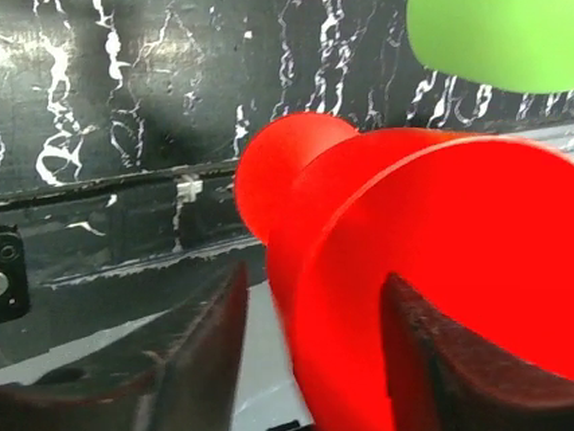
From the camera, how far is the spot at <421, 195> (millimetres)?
183 mm

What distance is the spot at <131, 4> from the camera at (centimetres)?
32.3 cm

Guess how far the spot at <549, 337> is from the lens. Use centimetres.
14.8 cm

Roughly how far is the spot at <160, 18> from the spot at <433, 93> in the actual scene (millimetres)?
300 mm

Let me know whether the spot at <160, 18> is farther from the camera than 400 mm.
no

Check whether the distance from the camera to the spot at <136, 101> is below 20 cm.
no

